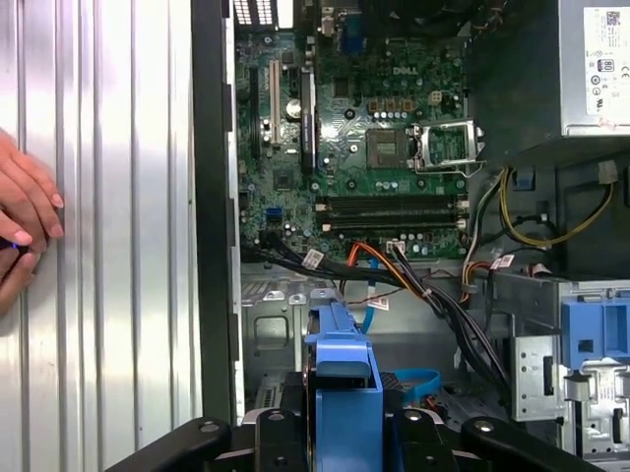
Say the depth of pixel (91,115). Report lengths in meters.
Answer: 0.425 metres.
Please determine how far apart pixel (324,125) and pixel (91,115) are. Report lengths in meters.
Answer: 0.257 metres.
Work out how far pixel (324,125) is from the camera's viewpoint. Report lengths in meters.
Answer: 0.418 metres.
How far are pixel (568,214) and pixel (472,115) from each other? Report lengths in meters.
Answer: 0.150 metres.
